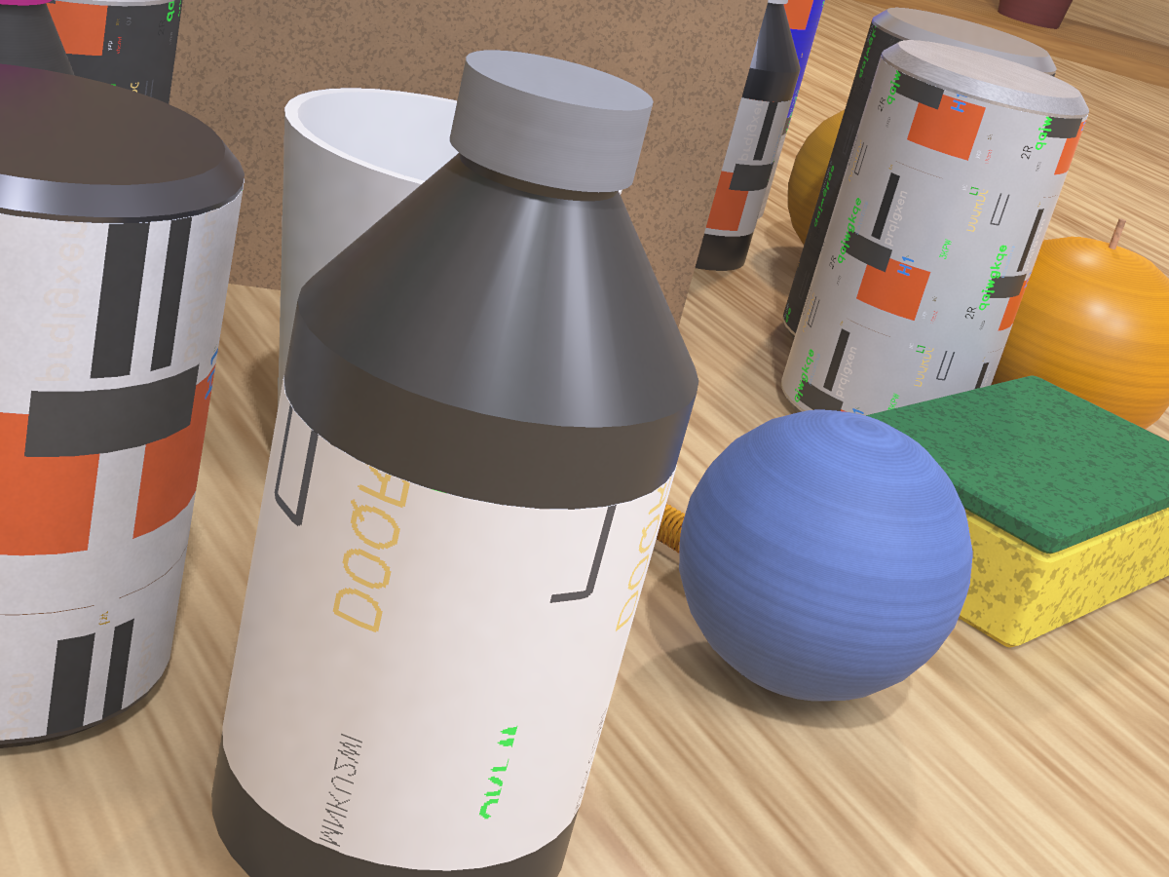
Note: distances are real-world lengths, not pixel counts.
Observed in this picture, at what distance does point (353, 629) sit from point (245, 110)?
0.965 ft

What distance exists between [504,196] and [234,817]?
121 mm

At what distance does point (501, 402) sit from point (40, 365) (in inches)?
3.17

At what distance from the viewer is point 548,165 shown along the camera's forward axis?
252mm

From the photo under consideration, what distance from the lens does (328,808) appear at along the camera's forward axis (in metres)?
0.280

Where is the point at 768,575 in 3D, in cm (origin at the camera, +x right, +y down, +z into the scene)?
(3.9, 2.9, 35.8)

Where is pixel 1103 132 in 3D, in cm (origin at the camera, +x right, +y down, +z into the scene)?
(37.0, -21.9, 119.7)

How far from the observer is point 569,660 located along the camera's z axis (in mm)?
275

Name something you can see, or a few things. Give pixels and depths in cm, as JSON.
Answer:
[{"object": "ball", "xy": [825, 555], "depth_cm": 35.4}, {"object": "sponge", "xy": [1046, 501], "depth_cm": 44.3}]

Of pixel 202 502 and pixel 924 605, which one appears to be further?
pixel 202 502

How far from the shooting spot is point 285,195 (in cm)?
39.7

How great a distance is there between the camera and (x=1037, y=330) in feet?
1.811

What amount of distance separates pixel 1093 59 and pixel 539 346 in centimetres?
135.9

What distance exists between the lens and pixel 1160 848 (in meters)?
0.370

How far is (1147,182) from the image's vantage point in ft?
3.491

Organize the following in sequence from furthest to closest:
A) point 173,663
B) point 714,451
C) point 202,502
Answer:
point 714,451
point 202,502
point 173,663

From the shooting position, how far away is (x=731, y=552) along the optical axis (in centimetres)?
36.3

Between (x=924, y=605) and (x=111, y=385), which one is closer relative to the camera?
(x=111, y=385)
